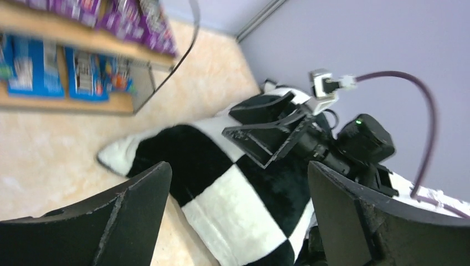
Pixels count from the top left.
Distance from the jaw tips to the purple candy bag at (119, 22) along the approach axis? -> 9.3 inches
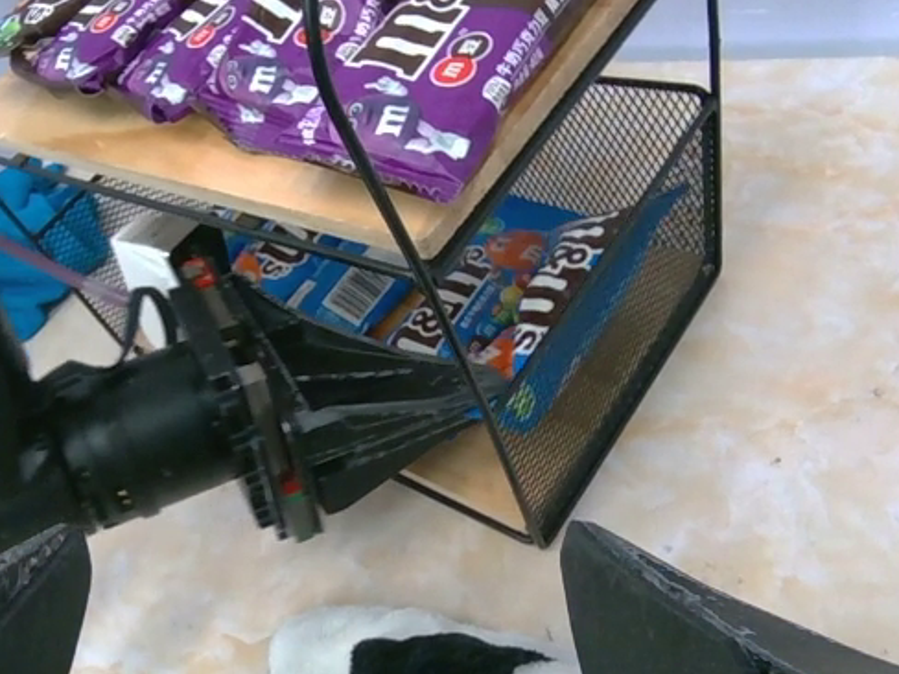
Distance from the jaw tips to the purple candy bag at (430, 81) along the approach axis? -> 4.9 inches
